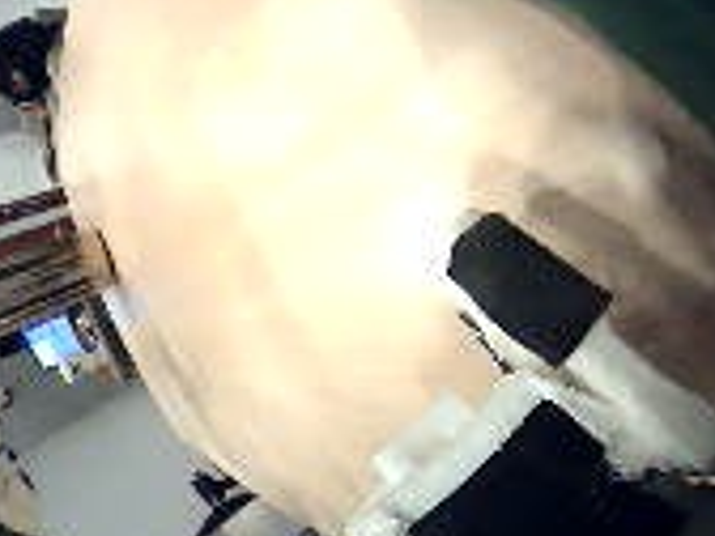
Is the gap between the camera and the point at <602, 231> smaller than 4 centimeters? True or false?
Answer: False
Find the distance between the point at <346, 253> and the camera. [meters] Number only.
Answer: 0.113
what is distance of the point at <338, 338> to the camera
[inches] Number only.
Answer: 5.4
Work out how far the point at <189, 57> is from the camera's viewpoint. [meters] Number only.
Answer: 0.122
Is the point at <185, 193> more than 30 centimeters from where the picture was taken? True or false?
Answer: False
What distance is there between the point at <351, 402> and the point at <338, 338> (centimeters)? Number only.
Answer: 3.9
